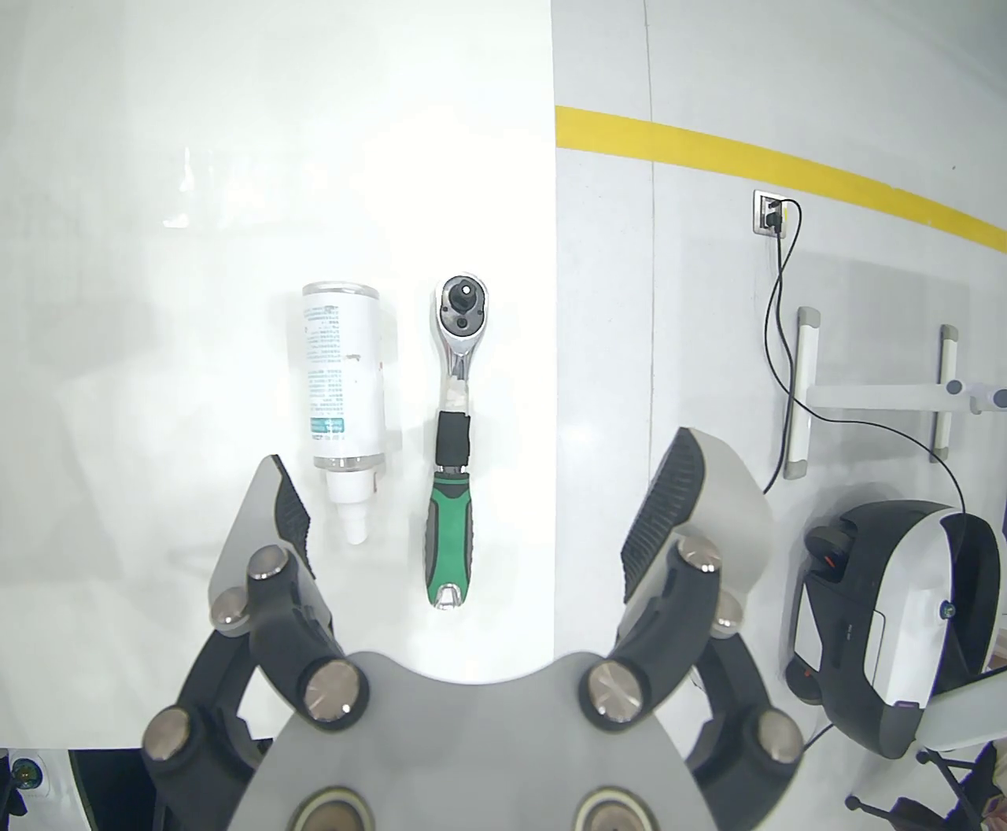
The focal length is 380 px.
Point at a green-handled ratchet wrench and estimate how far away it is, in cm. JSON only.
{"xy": [459, 304], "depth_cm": 22.6}
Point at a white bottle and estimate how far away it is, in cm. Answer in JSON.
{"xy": [341, 312], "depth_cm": 19.3}
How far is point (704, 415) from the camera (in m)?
0.964
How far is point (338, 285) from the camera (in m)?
0.197
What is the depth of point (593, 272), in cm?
88.0
